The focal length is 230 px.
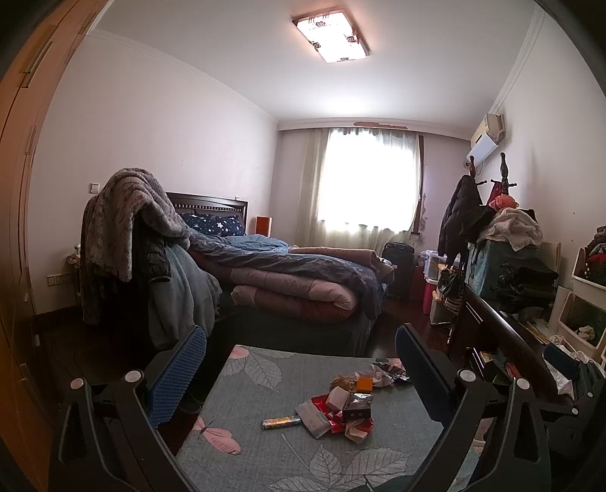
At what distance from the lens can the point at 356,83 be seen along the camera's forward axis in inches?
80.20

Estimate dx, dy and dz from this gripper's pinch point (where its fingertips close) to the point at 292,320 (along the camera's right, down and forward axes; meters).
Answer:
(-0.026, 0.212, 0.798)

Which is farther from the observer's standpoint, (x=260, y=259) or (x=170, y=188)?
(x=170, y=188)

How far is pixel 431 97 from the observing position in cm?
185.5

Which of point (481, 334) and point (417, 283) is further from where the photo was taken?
point (417, 283)

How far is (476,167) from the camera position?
231.5 cm

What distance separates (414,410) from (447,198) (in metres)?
3.268

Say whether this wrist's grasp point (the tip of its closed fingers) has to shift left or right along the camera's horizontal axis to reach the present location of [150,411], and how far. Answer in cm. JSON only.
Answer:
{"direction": "left", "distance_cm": 5.3}

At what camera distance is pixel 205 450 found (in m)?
0.283

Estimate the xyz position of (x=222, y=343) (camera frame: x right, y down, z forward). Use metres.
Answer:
(-0.371, 0.404, 1.043)

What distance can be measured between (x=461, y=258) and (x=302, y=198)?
101.42 inches

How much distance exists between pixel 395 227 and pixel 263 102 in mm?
2688

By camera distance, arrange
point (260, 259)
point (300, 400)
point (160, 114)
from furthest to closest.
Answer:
point (160, 114) → point (260, 259) → point (300, 400)

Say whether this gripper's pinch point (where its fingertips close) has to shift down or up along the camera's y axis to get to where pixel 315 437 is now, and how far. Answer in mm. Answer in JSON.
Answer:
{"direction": "down", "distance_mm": 308}

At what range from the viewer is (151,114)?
157.0cm

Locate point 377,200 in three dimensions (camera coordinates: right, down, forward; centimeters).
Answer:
(114.4, -87.3, 319.3)

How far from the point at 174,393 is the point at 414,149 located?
3712 millimetres

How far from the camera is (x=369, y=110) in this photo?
2708 millimetres

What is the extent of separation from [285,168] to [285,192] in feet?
1.337

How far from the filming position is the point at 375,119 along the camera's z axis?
2.931m

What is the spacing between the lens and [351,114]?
2.942 metres

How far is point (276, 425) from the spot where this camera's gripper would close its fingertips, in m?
0.383

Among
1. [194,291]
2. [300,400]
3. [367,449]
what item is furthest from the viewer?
[194,291]

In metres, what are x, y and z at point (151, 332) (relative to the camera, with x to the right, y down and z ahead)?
(-0.515, 0.252, 0.666)

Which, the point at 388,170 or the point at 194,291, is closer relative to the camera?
the point at 194,291

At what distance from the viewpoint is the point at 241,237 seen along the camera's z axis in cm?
257.7

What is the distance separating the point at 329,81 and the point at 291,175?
1.772 metres
